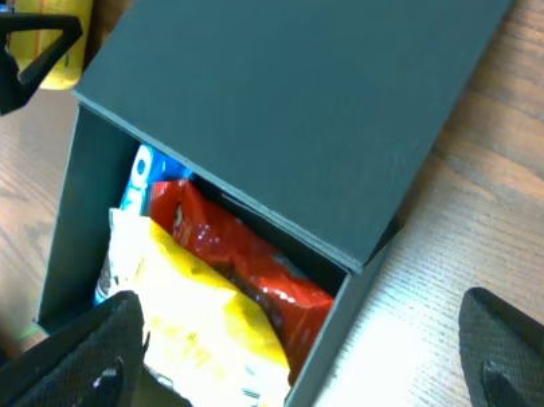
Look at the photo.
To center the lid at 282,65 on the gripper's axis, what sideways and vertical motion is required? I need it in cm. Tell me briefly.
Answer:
The gripper should go 1 centimetre left and 2 centimetres up.
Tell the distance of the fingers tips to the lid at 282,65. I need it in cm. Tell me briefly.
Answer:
The lid at 282,65 lies roughly 16 centimetres from the fingertips.
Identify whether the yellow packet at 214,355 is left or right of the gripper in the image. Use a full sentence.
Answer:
From the hand's current position, the yellow packet at 214,355 is to the left.
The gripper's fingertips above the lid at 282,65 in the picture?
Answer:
No.
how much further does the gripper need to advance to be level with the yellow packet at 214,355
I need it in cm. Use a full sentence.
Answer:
Moving straight along its axis, the tool tip reaches the level of the yellow packet at 214,355 after 11 centimetres.
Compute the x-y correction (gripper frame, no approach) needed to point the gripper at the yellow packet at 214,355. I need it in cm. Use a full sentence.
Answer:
It's 5 centimetres left and 14 centimetres down in the gripper's frame.
